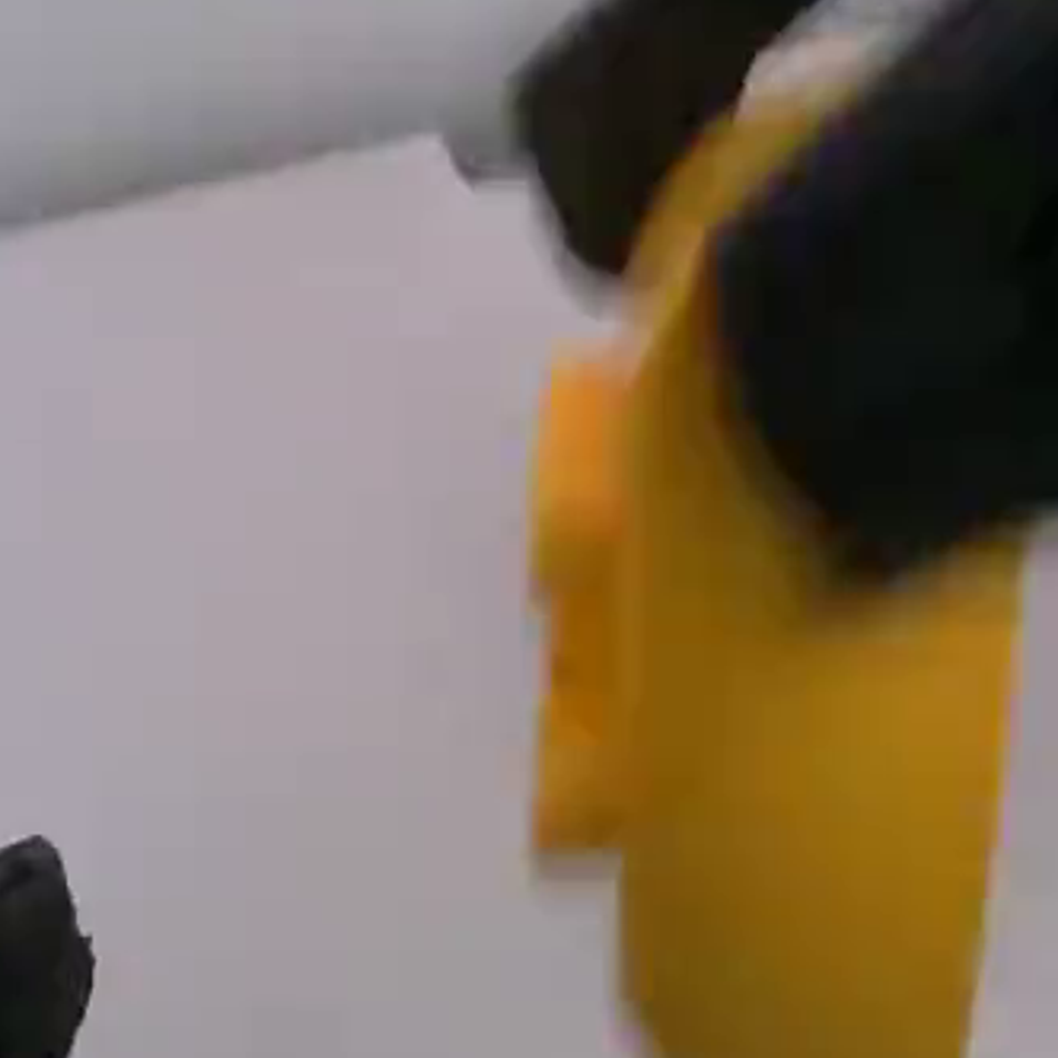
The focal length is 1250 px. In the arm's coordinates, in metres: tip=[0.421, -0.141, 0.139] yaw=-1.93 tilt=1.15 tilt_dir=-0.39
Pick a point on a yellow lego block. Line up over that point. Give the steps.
Yellow lego block: at (814, 900)
Where the gripper would land: (686, 903)
Offset right in the image ≈ 0.004 m
Offset up in the image ≈ -0.011 m
Image right, in the arm's axes = (cos(yaw), sin(yaw)) = (cos(-1.93), sin(-1.93)) = (-0.352, -0.936)
Image up, in the arm's axes = (-sin(yaw), cos(yaw)) = (0.936, -0.352)
Move = offset right × image right + offset up × image up = 0.004 × (-0.352, -0.936) + (-0.011) × (0.936, -0.352) = (-0.012, 0.000) m
New position = tip + move = (0.421, -0.141) + (-0.012, 0.000) = (0.409, -0.141) m
Distance to move = √((-0.012)² + 0.000²) = 0.012 m
Lined up before the move (within 0.02 m)? 0.012 < 0.02, so yes
